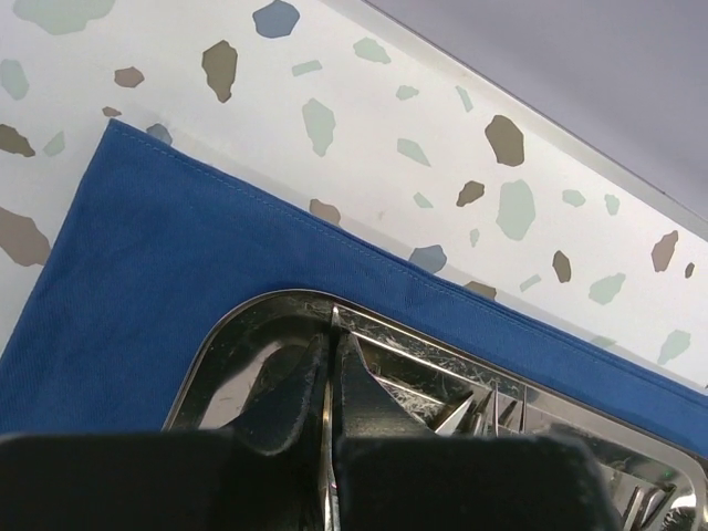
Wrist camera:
point (326, 124) compared to point (595, 436), nearer: point (326, 124)
distance camera to point (498, 105): 17.1 centimeters
nearest pick (point (282, 270), point (552, 404)): point (282, 270)
